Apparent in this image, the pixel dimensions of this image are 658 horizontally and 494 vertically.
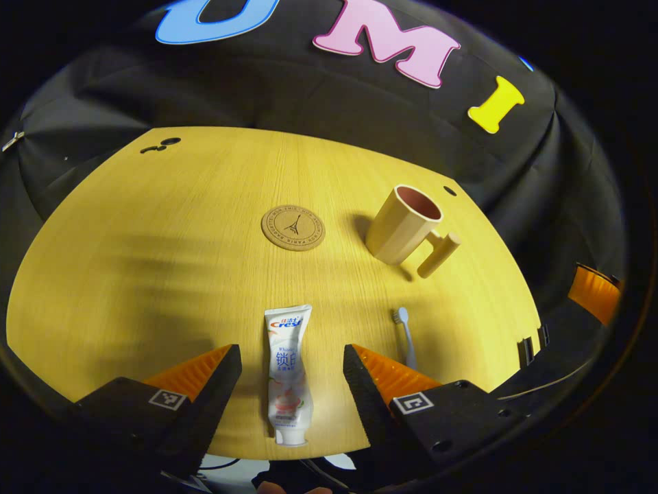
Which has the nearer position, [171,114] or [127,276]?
[127,276]

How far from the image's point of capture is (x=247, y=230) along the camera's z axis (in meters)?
0.287

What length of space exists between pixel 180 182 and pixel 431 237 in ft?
1.340

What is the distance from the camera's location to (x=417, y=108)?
48.4cm

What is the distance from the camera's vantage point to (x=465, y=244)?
1.498 ft

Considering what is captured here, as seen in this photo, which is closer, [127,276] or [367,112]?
[127,276]

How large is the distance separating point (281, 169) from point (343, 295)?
0.310 m

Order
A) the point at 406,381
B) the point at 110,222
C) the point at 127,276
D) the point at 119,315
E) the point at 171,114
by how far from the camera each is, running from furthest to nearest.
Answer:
1. the point at 171,114
2. the point at 110,222
3. the point at 127,276
4. the point at 119,315
5. the point at 406,381

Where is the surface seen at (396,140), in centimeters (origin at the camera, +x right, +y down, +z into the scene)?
(22.4, -37.8, 59.9)

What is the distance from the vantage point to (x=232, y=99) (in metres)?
0.416

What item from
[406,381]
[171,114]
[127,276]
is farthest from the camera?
[171,114]

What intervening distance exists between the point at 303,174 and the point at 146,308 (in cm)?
38.5

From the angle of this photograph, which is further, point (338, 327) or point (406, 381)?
point (338, 327)

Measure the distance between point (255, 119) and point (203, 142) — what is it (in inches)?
6.84

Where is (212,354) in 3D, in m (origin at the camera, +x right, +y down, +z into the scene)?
(-0.070, 0.077, 0.108)

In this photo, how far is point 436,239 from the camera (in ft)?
0.853

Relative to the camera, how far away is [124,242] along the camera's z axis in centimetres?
20.3

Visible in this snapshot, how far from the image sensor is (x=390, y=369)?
0.106m

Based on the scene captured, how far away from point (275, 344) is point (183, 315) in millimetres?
103

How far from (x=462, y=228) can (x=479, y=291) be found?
8.28 inches

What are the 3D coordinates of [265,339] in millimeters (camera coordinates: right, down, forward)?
(-62, 107, 199)

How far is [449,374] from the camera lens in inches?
8.89

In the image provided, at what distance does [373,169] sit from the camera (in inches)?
21.66
